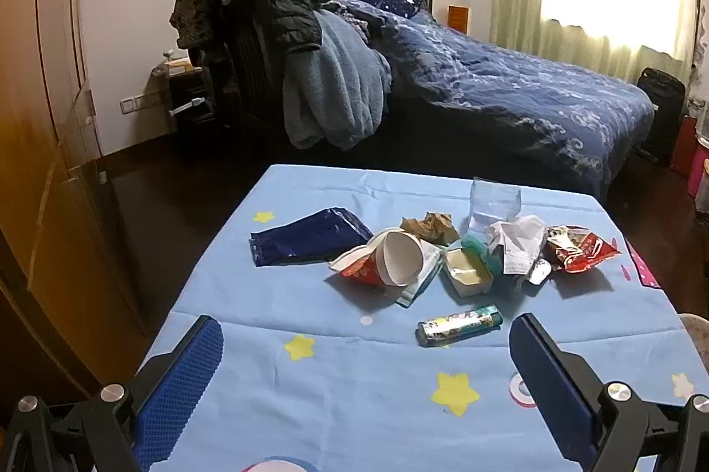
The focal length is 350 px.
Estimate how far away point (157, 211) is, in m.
1.357
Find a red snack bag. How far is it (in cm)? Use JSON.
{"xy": [576, 255], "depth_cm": 34.6}
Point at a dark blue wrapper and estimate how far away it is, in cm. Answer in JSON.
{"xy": [307, 243], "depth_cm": 37.7}
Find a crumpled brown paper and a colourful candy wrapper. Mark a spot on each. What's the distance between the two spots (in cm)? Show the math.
Crumpled brown paper: pixel (430, 226), depth ≈ 39.2 cm
Colourful candy wrapper: pixel (459, 326), depth ≈ 28.9 cm
Difference across the image ≈ 8.6 cm
Depth difference = 39.2 - 28.9 = 10.3 cm
Straight-line distance = sqrt(difference across the image^2 + depth difference^2) = sqrt(8.6^2 + 10.3^2) = 13.4 cm
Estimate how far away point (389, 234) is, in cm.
32.2
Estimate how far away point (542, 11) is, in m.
2.643
